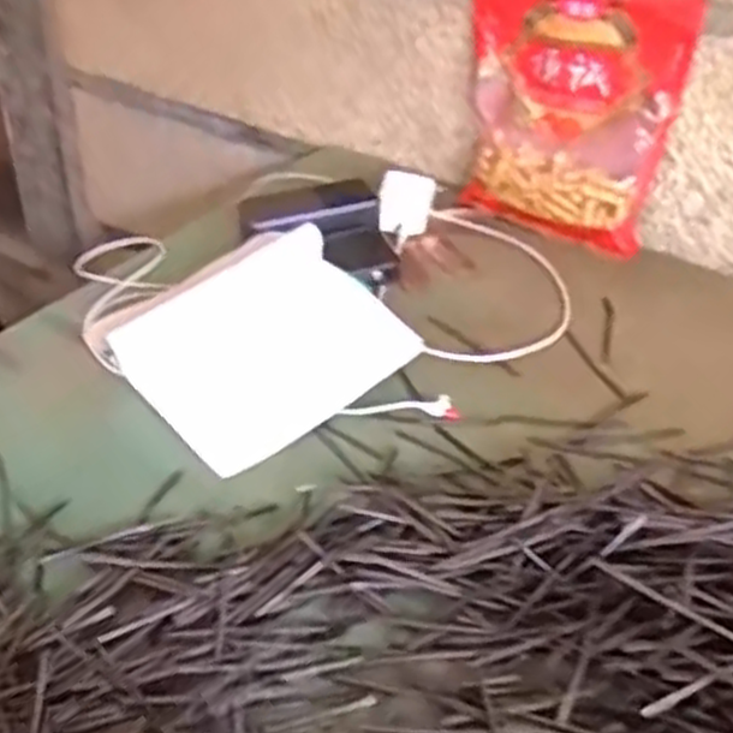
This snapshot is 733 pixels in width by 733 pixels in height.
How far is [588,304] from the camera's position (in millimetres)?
861

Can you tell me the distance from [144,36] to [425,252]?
0.561 meters

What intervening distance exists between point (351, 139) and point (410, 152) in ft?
0.228

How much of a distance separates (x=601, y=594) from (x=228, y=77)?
0.864m

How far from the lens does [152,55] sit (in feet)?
4.112

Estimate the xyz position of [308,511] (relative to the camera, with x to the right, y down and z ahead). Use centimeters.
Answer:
(-4.0, 10.0, 64.1)

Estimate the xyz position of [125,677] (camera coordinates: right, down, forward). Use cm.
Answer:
(-13.6, 17.6, 51.3)

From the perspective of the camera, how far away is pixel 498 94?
3.209 feet

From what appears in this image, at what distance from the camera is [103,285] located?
32.75 inches

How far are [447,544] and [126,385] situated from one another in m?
0.327

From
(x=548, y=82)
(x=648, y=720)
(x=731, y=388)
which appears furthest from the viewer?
(x=548, y=82)

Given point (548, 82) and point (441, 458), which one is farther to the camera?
point (548, 82)

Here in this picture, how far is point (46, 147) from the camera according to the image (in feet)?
4.922

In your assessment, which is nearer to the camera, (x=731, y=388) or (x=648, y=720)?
(x=648, y=720)

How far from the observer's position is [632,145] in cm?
91.9

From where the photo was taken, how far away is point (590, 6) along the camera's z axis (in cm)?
89.6

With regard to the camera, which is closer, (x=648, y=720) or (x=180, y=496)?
(x=648, y=720)

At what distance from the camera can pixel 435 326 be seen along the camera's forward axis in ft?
2.837

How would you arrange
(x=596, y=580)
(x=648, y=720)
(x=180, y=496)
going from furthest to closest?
(x=180, y=496), (x=596, y=580), (x=648, y=720)

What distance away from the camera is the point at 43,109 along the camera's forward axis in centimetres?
144.8

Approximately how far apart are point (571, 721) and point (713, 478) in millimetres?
246

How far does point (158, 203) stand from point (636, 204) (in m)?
0.782

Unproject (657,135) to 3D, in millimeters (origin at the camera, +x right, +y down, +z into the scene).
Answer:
(269, -213, 909)
